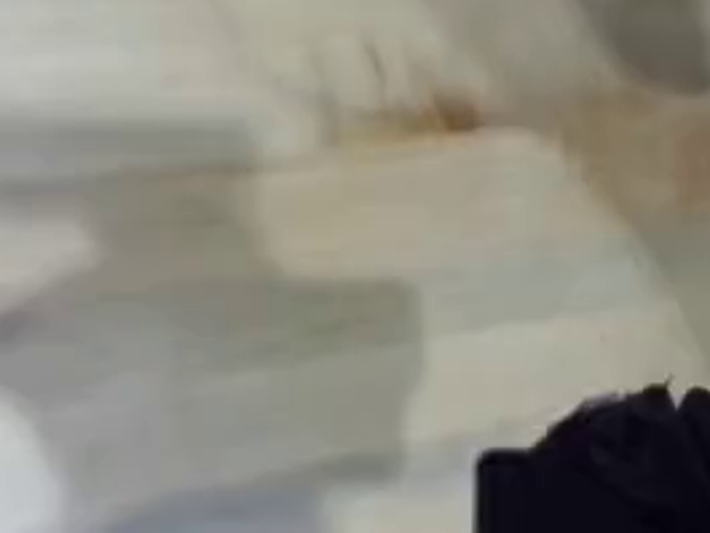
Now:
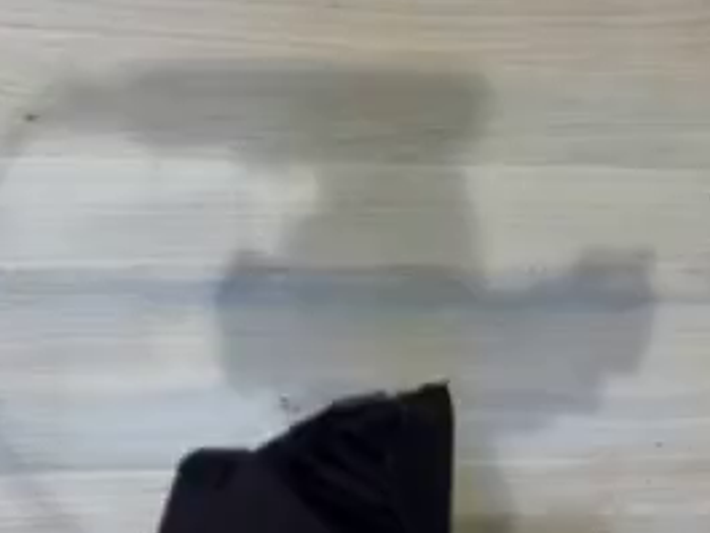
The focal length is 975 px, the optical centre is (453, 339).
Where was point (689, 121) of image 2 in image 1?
[571, 271]
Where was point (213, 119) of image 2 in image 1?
[104, 356]
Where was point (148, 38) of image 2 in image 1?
[23, 287]
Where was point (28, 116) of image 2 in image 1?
out of view
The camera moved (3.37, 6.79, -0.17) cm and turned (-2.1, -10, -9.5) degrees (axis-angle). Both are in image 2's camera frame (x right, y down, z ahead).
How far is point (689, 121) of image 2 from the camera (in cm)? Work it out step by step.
Match in image 1: (571, 271)
Lens distortion: small
With the camera's turn undone = (571, 271) rotated by (2.1, 10, 9.5) degrees = (762, 268)
Parallax in y = 268 − 121 = 147 px
Pixels from centre = 268 − 339 = -71 px
Depth = (focal length × move down − pixels from centre × move ahead) ÷ parallax = (975 × 6.79 − (-71) × (-0.17)) ÷ 147 = (6620.25 − 12.07) ÷ 147 = 6608.18 ÷ 147 = 45.0 cm
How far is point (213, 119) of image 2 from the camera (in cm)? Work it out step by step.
Match in image 1: (104, 356)
Lens distortion: small
With the camera's turn undone = (104, 356) rotated by (2.1, 10, 9.5) degrees = (290, 279)
Parallax in y = 279 − 119 = 160 px
Pixels from centre = 279 − 339 = -60 px
Depth = (focal length × move down − pixels from centre × move ahead) ÷ parallax = (975 × 6.79 − (-60) × (-0.17)) ÷ 160 = (6620.25 − 10.2) ÷ 160 = 6610.05 ÷ 160 = 41.3 cm
